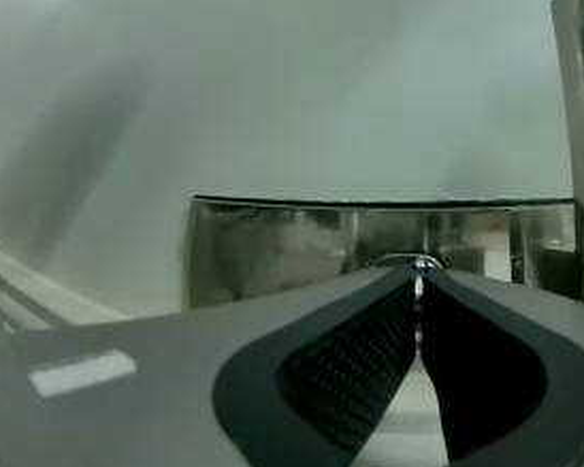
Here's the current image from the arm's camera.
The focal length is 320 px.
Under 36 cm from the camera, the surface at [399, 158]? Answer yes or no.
Yes
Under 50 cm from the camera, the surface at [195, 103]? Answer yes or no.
Yes
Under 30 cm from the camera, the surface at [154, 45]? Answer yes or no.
Yes
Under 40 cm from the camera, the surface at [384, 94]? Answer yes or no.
Yes
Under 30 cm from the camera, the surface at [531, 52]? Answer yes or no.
Yes
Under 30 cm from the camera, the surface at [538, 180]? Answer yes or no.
Yes
